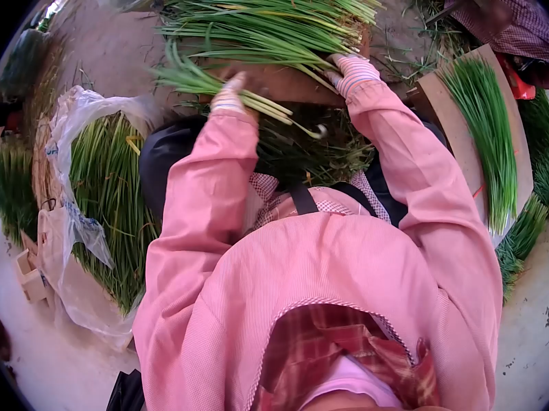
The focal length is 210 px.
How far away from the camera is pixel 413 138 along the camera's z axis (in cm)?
23.7

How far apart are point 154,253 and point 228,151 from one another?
6.62 inches

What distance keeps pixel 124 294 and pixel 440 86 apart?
98.2 centimetres

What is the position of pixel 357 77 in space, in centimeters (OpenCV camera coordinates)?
(13.1, -21.0, 27.6)

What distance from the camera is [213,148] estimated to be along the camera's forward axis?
264 mm

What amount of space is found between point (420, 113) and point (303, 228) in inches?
16.23

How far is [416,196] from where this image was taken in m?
0.22

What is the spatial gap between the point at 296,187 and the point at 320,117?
12.48 inches

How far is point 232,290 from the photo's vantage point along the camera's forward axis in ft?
0.58

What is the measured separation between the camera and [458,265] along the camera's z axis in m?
0.15

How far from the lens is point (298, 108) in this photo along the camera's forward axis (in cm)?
57.5

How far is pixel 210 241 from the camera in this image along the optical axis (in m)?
0.25

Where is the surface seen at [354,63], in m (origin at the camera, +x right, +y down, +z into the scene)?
(0.131, -0.245, 0.279)

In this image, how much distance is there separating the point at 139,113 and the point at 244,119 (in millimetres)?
273

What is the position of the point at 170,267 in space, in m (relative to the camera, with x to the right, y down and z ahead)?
(-0.130, 0.076, 0.232)

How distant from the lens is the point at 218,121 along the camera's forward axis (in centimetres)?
26.9

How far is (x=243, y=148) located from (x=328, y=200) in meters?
0.16

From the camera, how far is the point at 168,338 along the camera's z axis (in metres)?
0.14
